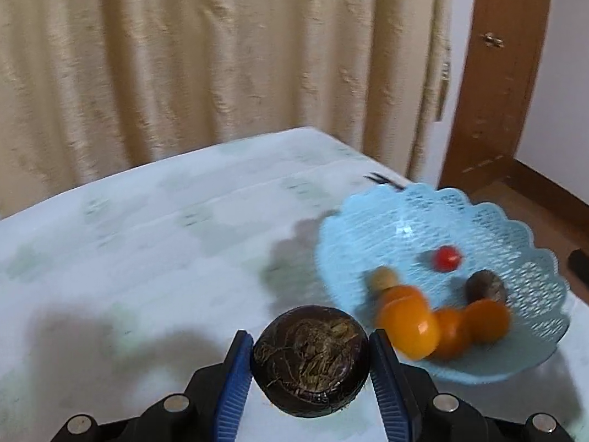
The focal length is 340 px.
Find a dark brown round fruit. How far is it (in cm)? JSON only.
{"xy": [309, 364], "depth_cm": 10.1}
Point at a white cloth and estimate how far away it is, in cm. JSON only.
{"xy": [126, 282], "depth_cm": 28.3}
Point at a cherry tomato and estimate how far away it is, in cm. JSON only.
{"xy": [447, 257], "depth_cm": 29.7}
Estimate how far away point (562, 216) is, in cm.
187.4
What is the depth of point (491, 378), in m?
0.174
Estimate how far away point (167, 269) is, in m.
0.299
